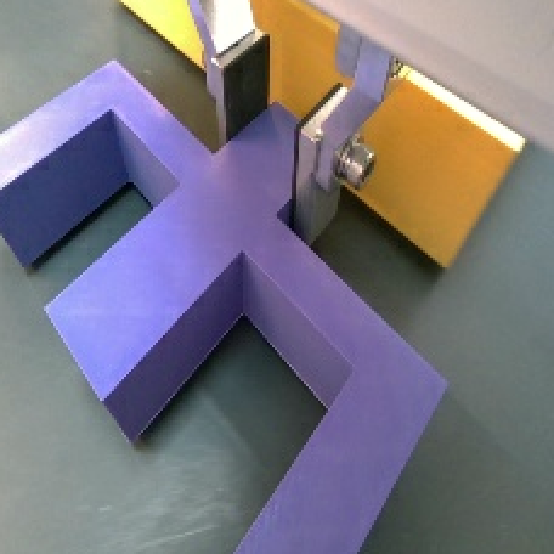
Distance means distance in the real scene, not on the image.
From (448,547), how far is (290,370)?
6.5cm

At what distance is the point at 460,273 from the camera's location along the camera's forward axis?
0.542 feet

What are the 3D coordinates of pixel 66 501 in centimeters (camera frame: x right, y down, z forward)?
(-6.7, 5.4, 11.7)

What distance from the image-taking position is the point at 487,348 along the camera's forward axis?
0.152 meters

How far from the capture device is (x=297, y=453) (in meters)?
0.130

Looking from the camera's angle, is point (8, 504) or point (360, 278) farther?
point (360, 278)

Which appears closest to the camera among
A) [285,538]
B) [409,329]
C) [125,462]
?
[285,538]

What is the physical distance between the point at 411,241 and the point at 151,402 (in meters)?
0.119

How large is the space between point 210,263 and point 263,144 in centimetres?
4.7

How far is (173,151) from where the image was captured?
14.8 cm

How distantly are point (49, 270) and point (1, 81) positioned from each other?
10.8 centimetres

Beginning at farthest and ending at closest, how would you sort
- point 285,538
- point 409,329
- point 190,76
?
1. point 190,76
2. point 409,329
3. point 285,538

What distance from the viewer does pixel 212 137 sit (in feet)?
0.620

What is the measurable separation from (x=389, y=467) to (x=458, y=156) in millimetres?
80

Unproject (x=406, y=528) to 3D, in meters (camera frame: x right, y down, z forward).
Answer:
(0.041, 0.060, 0.123)

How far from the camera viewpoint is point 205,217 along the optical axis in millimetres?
135

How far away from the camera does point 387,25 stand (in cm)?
6.7

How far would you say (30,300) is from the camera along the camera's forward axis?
5.70 inches

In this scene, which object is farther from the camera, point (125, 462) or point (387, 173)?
point (387, 173)

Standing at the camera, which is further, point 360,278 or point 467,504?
point 360,278

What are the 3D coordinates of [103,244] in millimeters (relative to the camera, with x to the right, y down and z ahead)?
(-75, -11, 160)

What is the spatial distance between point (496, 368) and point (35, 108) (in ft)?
0.767

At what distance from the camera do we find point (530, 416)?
142 mm
